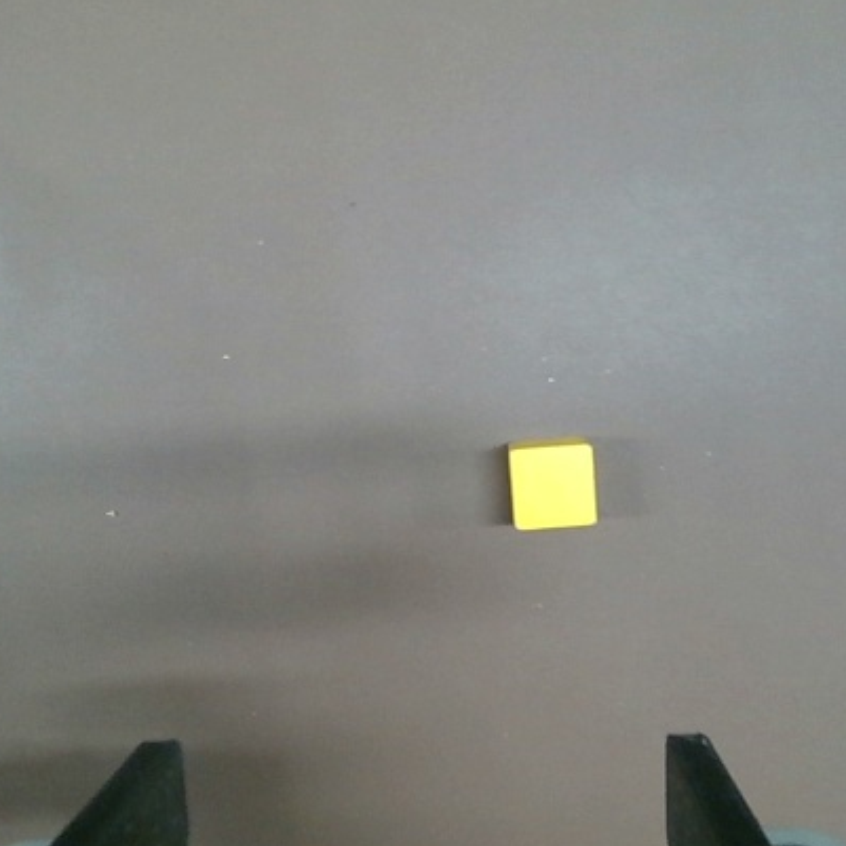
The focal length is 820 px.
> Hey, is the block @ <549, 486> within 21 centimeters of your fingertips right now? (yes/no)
No
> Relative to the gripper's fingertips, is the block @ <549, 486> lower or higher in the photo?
Higher
